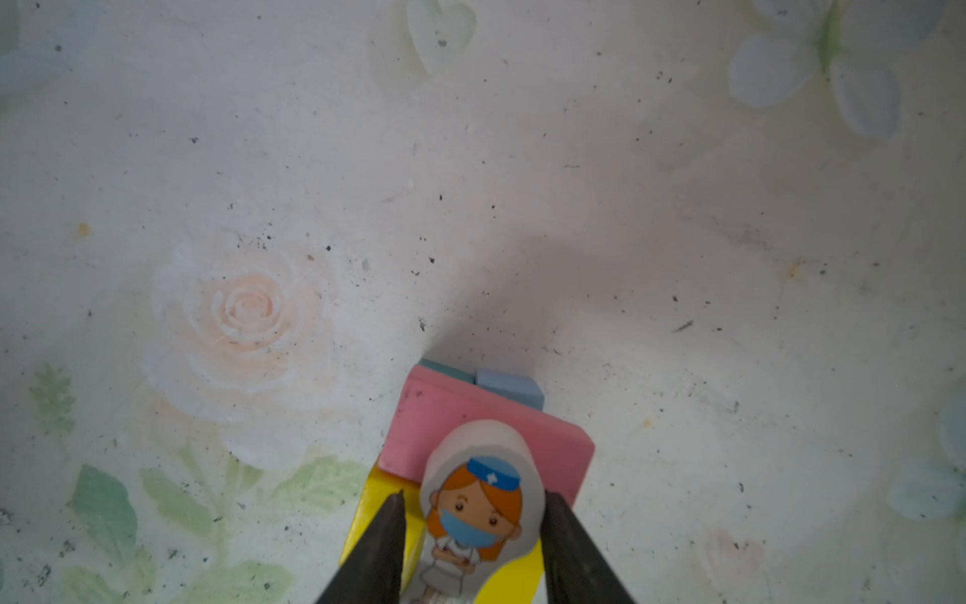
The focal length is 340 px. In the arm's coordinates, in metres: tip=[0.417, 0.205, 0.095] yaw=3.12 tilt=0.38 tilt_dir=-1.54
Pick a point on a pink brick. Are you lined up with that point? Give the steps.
Pink brick: at (471, 413)
Going straight down, the gripper lands at: (470, 512)
Offset right in the picture ≈ 0.000 m
Offset up in the picture ≈ 0.024 m
Picture right, in the arm's axes = (cos(yaw), sin(yaw)) = (cos(3.12), sin(3.12)) = (-1.000, 0.022)
Picture up, in the arm's axes = (-sin(yaw), cos(yaw)) = (-0.022, -1.000)
Move = offset right × picture right + offset up × picture up = 0.000 × (-1.000, 0.022) + 0.024 × (-0.022, -1.000) = (-0.001, -0.024) m
New position = tip + move = (0.417, 0.205) + (-0.001, -0.024) = (0.416, 0.181) m
Length of the move = √((-0.001)² + (-0.024)²) = 0.024 m
Lined up (within 0.02 m)? 0.024 ≥ 0.02, so no
